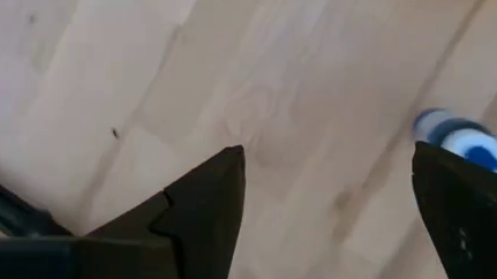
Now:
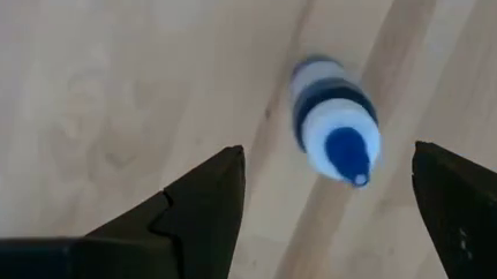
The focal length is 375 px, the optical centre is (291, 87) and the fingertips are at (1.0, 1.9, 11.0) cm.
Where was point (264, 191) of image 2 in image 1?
[375, 211]
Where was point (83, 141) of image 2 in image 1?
[243, 139]
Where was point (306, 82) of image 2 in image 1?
[435, 121]
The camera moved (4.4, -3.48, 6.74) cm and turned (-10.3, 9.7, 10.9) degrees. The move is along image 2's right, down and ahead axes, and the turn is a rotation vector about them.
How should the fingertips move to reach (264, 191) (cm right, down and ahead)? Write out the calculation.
Same point in image 1: (375, 211)
Lens distortion: small
Without the rotation = (375, 211) rotated by (10.3, -9.7, -10.9) degrees = (323, 127)
Disparity in y = 127 − 191 = -64 px
Pixels from centre = 127 − 87 = 40 px
Depth = (focal length × move down − pixels from centre × move ahead) ÷ disparity = (375 × (-3.48) − 40 × 6.74) ÷ (-64) = (-1305 − 269.6) ÷ (-64) = -1574.6 ÷ (-64) = 24.6 cm
Right of the camera = (x − centre x) × depth ÷ focal length = (264 − 291) × 24.6 ÷ 375 = -1.8 cm
Down from the camera = (y − centre y) × depth ÷ focal length = (191 − 87) × 24.6 ÷ 375 = 6.8 cm
Offset = (right, down, depth) − fingertips = (-1.8, 6.8, 24.6) − (1.0, 1.9, 11.0) = (-2.8, 4.9, 13.6) cm
Between the fingers? no
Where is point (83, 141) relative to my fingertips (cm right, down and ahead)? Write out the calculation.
Same point in image 1: (243, 139)
Lens distortion: small
Without the rotation = (243, 139) rotated by (10.3, -9.7, -10.9) degrees = (182, 87)
Disparity in x = 182 − 83 = 99 px
Pixels from centre = 182 − 291 = -109 px
Depth = (focal length × move right − pixels from centre × move ahead) ÷ disparity = (375 × 4.4 − (-109) × 6.74) ÷ 99 = (1650 − (-734.66)) ÷ 99 = 2384.66 ÷ 99 = 24.1 cm
Right of the camera = (x − centre x) × depth ÷ focal length = (83 − 291) × 24.1 ÷ 375 = -13.4 cm
Down from the camera = (y − centre y) × depth ÷ focal length = (141 − 87) × 24.1 ÷ 375 = 3.5 cm
Offset = (right, down, depth) − fingertips = (-13.4, 3.5, 24.1) − (1.0, 1.9, 11.0) = (-14.4, 1.6, 13.1) cm
Between the fingers? no
